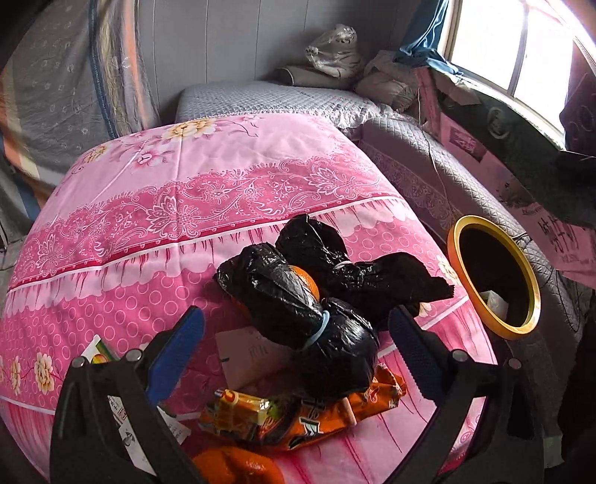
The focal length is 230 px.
How far away does point (319, 372) sit from the point where this was shot? Answer in a sentence. -> It's roughly 12.3cm from the lens.
How far away does point (139, 185) sit from the point where this was shot? Answer in a sentence. -> It's roughly 29.5cm from the lens.
How far away does point (488, 292) sit from the point where this was shot? Answer in a sentence. -> It's roughly 34.4cm from the lens.
How far away does point (256, 55) sit from the point where this was shot? Answer in a sentence. -> It's roughly 135.7cm from the lens.
How far away does point (456, 277) sit from the point where this was shot? Answer in a sentence. -> It's roughly 24.7cm from the lens.
How far away does point (441, 108) sit from the point where this was shot? Answer in a sentence. -> It's roughly 8.8cm from the lens.
